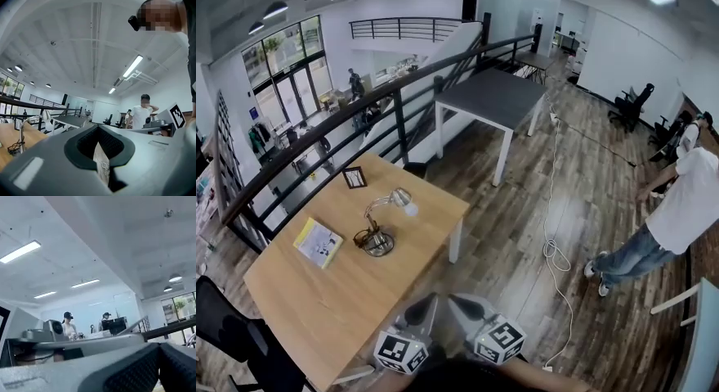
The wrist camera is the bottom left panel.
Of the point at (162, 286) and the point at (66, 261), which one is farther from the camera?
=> the point at (162, 286)
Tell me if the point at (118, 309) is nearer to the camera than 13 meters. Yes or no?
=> yes
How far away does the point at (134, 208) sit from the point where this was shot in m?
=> 2.61 meters
